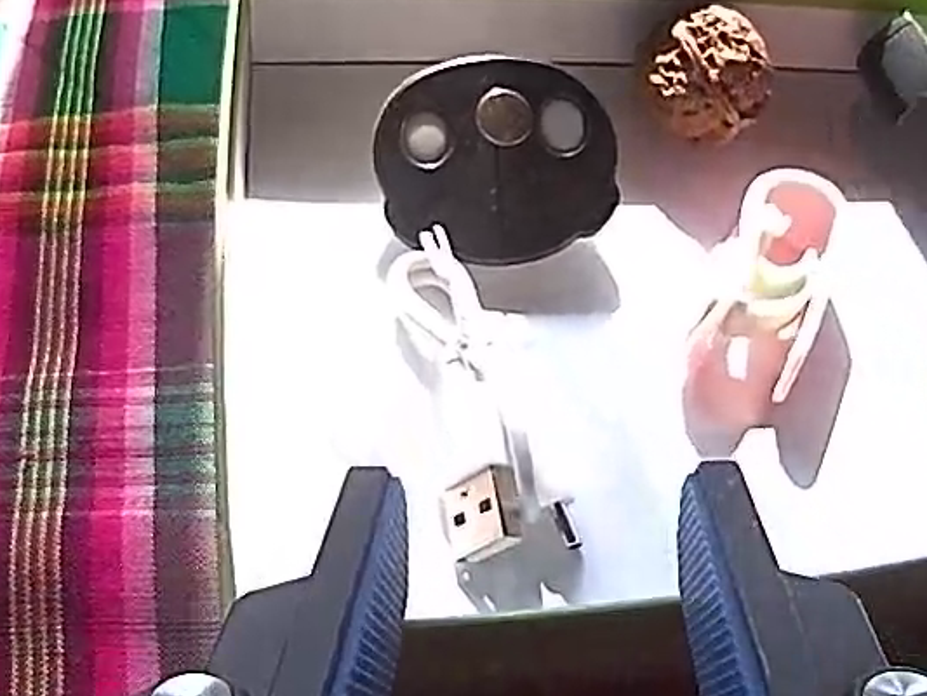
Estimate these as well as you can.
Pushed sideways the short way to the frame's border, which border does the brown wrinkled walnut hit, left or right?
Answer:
Right
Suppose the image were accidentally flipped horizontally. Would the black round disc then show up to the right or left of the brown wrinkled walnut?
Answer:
Right
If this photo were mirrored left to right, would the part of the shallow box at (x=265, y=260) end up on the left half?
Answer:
No
